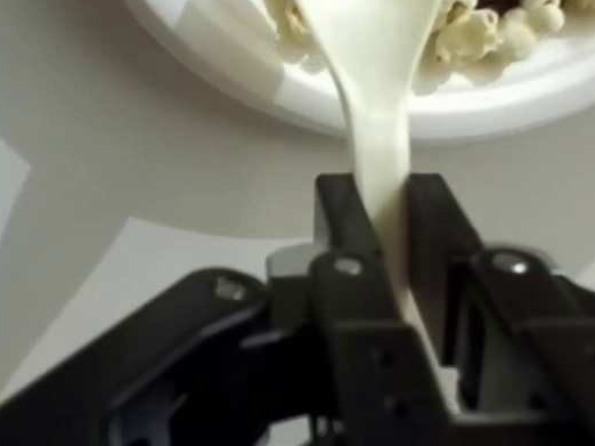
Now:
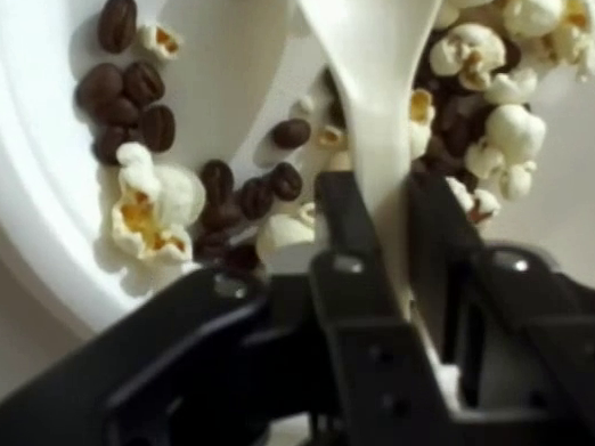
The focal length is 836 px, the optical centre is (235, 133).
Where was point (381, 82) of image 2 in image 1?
moved
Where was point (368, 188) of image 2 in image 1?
moved
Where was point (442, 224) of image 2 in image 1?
on the gripper
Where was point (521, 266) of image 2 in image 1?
on the gripper
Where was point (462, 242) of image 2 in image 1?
on the gripper
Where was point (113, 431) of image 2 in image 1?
on the gripper
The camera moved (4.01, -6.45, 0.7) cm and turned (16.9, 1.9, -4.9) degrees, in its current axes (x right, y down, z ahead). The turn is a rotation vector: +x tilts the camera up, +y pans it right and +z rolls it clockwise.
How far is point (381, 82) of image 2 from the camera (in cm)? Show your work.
Match in image 1: it moved, so can't triangulate
Depth ≈ 17.3 cm
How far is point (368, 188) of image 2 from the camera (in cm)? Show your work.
Match in image 1: it moved, so can't triangulate
Depth ≈ 16.5 cm
